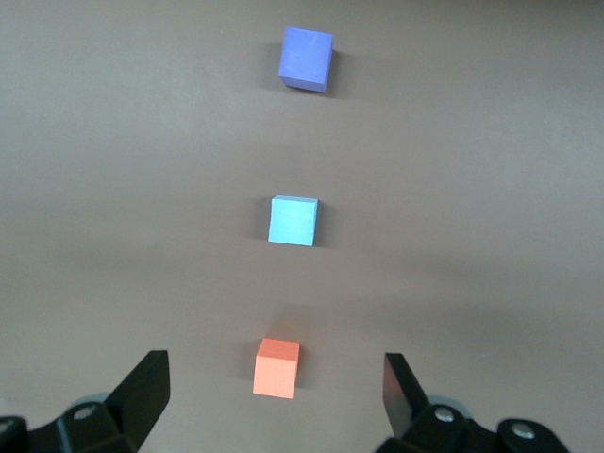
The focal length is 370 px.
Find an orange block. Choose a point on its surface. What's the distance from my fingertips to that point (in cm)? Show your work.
Where the fingertips would meet: at (280, 360), depth ≈ 16.4 cm
Orange block: at (277, 356), depth ≈ 54.8 cm
Ahead = object depth - fingertip depth = 54.8 - 16.4 = 38.4 cm
Right of the fingertips ≈ -2.9 cm
Down from the fingertips ≈ 13.3 cm
Distance = √(ahead² + right² + down²) = √(38.4² + (-2.9)² + 13.3²) = 40.7 cm
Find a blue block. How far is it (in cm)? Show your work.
Location: (307, 47)
Edges: (282, 55), (329, 63)
Size in the image = √((329 - 282)² + (63 - 55)²) = 48 px
Actual size ≈ 6.1 cm
Depth = focal length · actual size / size in the image = 370 · 6.1 / 48 = 47.0 cm
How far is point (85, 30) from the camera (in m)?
0.53
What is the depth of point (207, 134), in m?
0.54
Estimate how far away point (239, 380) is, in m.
0.61
